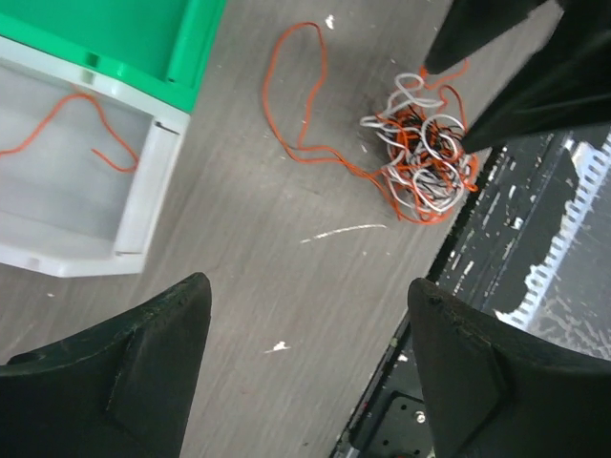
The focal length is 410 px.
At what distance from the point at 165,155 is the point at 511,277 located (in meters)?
0.349

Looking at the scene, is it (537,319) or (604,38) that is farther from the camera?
(537,319)

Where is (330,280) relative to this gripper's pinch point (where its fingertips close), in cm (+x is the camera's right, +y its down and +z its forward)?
(2.2, 2.7, 22.4)

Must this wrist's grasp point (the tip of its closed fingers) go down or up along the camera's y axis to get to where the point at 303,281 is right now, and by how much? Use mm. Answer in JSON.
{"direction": "down", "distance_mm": 27}

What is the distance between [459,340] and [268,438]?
344 millimetres

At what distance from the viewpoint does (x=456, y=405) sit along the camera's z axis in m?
0.097

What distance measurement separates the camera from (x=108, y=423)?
3.02 inches

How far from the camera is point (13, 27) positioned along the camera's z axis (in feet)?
0.723

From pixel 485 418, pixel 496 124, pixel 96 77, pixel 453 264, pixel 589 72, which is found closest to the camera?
pixel 485 418

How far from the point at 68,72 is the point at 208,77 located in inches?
4.37

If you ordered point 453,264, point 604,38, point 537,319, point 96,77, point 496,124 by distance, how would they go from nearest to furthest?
point 604,38, point 496,124, point 96,77, point 453,264, point 537,319

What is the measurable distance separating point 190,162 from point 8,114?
4.97 inches

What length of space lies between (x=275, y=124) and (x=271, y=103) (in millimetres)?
17

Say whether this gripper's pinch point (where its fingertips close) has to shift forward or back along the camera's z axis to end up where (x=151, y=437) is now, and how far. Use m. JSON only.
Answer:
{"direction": "back", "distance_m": 0.054}

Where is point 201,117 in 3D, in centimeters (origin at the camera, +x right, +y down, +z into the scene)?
(-8.1, -8.7, 32.4)

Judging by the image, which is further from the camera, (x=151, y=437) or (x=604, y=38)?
(x=604, y=38)

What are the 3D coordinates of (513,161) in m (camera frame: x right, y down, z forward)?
(0.204, -0.066, 0.399)

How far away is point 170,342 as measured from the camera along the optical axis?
10.8 cm

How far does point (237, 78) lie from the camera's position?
32.6 cm

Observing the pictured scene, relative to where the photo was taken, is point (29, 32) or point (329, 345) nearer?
point (29, 32)

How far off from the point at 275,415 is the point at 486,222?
27.4 centimetres

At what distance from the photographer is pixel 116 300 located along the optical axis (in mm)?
331

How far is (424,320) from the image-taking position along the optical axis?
12.5 centimetres

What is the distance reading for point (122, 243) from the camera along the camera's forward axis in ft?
0.925

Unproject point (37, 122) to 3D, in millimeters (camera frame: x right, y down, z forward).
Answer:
(-191, -76, 296)

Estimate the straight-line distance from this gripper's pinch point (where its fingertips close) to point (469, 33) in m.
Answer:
0.190

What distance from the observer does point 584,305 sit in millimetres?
447
